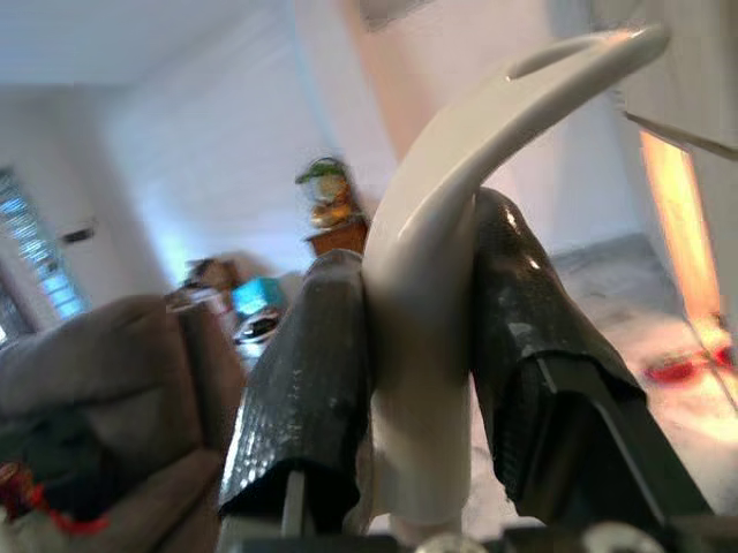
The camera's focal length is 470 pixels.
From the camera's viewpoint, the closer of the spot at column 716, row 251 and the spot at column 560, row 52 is the spot at column 560, row 52.
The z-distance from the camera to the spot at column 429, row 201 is 7 centimetres.
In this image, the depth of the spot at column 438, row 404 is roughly 9 centimetres.
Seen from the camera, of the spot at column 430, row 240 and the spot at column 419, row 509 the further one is the spot at column 419, row 509.
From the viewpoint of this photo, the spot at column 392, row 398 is 9 centimetres away.
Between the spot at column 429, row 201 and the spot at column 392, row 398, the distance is 4 centimetres.
